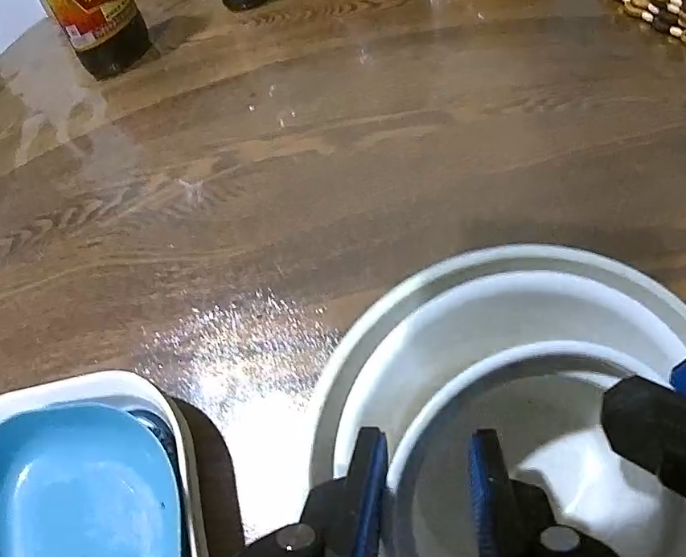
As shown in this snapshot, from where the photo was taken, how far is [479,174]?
0.242 meters

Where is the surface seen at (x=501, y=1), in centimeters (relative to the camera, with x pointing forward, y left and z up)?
(32.3, -11.1, 21.7)

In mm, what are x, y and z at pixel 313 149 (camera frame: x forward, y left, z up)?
(269, 18, 72)

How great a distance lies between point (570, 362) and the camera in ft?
0.342

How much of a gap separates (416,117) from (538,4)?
0.548 feet

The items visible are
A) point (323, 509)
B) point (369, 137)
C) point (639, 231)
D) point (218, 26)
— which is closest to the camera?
point (323, 509)

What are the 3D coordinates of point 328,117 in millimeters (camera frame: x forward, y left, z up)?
(280, 11, 94)

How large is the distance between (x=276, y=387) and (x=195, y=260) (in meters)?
0.084

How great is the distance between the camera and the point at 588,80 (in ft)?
0.874

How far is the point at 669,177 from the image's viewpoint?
0.730ft

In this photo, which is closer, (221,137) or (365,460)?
(365,460)

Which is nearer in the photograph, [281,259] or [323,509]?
[323,509]

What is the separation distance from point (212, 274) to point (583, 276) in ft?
0.563

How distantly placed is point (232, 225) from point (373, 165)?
0.261 feet

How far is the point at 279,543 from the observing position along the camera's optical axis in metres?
0.076

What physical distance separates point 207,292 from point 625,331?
0.606ft

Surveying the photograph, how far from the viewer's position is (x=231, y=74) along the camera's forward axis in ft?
1.058

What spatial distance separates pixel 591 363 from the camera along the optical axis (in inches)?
4.05

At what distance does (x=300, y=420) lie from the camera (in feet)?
0.648

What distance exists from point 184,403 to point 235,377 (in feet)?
0.091

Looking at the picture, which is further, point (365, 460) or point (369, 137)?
point (369, 137)

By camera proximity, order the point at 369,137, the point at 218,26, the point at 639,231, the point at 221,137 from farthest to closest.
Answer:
1. the point at 218,26
2. the point at 221,137
3. the point at 369,137
4. the point at 639,231

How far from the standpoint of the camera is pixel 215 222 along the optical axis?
25.7 centimetres
